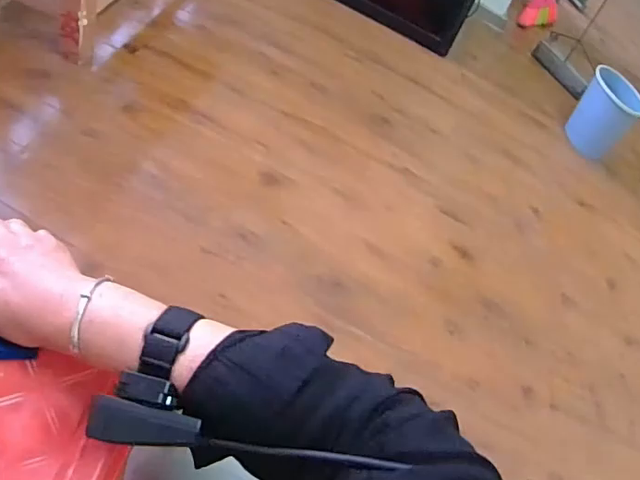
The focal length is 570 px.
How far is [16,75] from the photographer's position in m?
1.096

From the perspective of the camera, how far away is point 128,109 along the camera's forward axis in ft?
3.816

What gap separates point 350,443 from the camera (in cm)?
31.2

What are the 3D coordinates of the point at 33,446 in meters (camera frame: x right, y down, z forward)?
(-0.193, 0.154, 0.348)

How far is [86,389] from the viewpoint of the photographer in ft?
1.274

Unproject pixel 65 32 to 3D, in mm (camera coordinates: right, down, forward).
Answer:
(-545, -457, 1091)

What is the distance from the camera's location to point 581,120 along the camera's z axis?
155.9cm

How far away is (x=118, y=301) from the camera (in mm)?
355

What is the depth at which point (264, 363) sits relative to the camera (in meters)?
0.331

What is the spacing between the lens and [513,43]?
6.230 ft

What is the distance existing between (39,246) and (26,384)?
0.108 metres

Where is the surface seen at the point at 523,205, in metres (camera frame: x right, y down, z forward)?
(0.553, -0.077, 1.453)

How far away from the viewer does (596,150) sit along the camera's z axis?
163.2 cm
